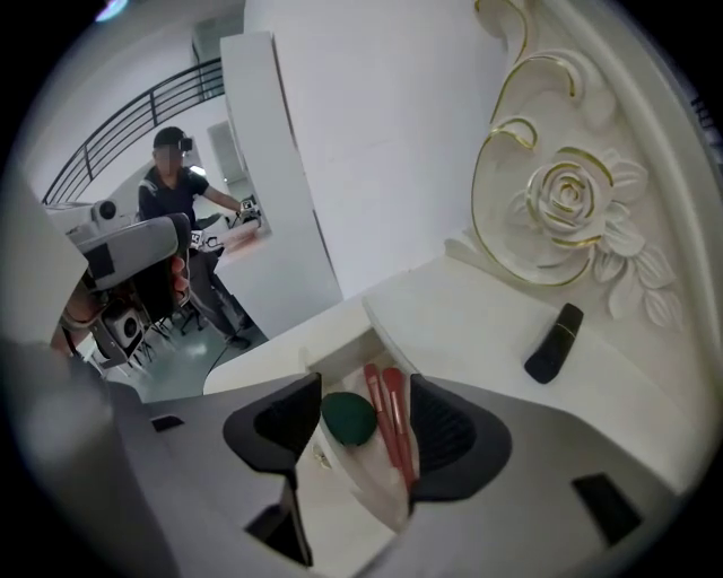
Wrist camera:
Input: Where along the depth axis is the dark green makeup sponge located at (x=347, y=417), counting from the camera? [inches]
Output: ~5.2 inches
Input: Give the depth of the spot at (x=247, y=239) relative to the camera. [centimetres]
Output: ~103.0 centimetres
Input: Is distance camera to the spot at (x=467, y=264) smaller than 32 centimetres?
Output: Yes
